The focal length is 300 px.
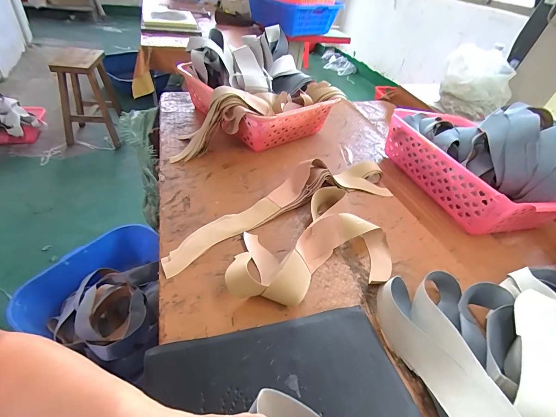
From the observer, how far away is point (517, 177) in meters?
0.595

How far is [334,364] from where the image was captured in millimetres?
397

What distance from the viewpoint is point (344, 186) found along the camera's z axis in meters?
0.732

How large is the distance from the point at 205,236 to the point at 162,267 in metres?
0.095

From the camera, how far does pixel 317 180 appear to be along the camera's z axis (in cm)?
66.1

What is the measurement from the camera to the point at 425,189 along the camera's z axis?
0.726m

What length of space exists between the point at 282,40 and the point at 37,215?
1285 mm

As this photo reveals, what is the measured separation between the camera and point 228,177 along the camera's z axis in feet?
2.370

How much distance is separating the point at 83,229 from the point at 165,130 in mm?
820

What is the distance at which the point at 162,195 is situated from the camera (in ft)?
2.073

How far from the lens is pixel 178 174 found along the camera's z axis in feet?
2.278

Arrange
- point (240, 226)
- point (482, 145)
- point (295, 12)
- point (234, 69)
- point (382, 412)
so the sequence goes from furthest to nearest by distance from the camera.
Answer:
point (295, 12) > point (234, 69) > point (482, 145) > point (240, 226) > point (382, 412)

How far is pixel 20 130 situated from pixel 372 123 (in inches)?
67.99

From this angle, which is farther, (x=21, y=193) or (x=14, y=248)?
(x=21, y=193)

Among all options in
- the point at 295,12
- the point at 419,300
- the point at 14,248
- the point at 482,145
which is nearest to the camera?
the point at 419,300

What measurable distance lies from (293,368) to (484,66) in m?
1.063

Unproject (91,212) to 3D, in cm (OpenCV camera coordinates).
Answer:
(-88.9, 1.9, 143.8)

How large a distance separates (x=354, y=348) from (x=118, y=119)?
2026mm

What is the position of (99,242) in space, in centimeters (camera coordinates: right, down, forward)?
(-69.8, 13.4, 117.5)

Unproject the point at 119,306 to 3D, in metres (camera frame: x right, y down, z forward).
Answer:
(-0.545, 0.336, 1.033)

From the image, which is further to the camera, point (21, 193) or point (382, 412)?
point (21, 193)

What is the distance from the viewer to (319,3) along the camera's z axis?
1473 millimetres

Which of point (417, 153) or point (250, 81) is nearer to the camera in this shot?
point (417, 153)
